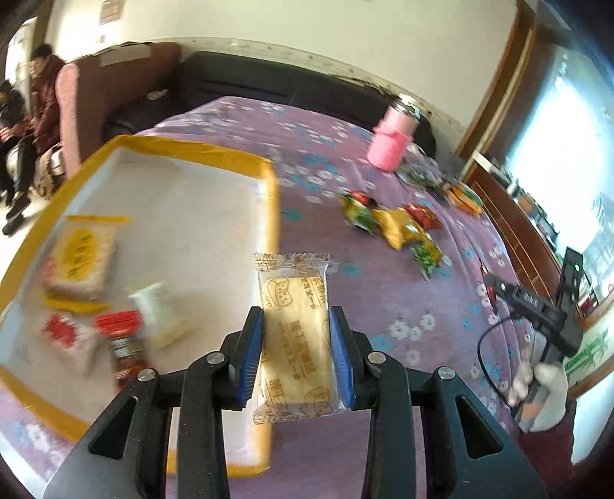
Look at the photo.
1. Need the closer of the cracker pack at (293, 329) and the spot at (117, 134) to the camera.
the cracker pack at (293, 329)
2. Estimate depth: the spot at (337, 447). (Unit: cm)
12.9cm
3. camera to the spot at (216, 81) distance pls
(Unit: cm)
116.4cm
